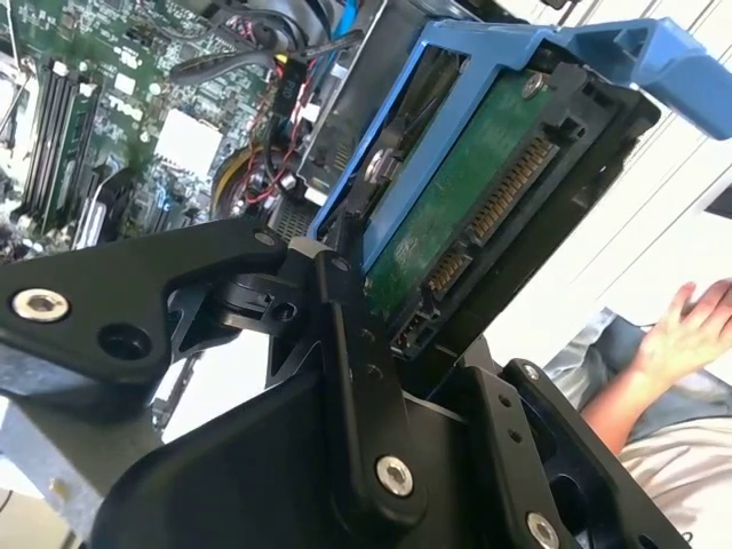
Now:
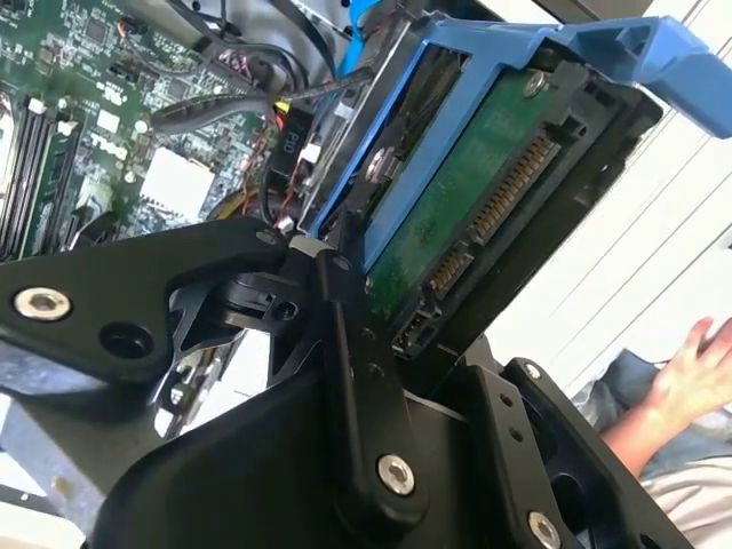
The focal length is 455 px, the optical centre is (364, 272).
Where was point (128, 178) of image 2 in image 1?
[143, 138]
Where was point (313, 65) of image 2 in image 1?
[313, 31]
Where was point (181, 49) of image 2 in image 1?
[191, 15]
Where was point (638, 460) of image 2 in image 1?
[627, 420]
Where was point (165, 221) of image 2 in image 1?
[177, 179]
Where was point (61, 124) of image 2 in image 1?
[82, 85]
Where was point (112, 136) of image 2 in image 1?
[128, 98]
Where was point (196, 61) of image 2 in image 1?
[204, 26]
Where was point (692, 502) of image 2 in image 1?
[681, 461]
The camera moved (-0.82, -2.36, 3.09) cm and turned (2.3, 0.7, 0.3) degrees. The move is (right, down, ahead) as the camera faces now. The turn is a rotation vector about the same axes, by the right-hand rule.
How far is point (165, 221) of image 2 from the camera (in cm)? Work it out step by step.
Same point in image 1: (177, 179)
Lens distortion: small
With the camera's turn undone = (177, 179) rotated by (-2.3, -0.7, -0.3) degrees = (171, 198)
Parallax in y = 198 - 221 = -23 px
Pixels from centre = 198 - 272 = -74 px
Depth = (focal length * move down - pixels from centre * move ahead) / parallax = (455 * (-2.36) - (-74) * 3.09) / (-23) = (-1073.8 - (-228.66)) / (-23) = -845.14 / (-23) = 36.7 cm
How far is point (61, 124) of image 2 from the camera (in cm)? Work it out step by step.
Same point in image 1: (82, 85)
Lens distortion: small
With the camera's turn undone = (82, 85) rotated by (-2.3, -0.7, -0.3) degrees = (78, 106)
Parallax in y = 106 - 124 = -18 px
Pixels from centre = 106 - 272 = -166 px
Depth = (focal length * move down - pixels from centre * move ahead) / parallax = (455 * (-2.36) - (-166) * 3.09) / (-18) = (-1073.8 - (-512.94)) / (-18) = -560.86 / (-18) = 31.2 cm
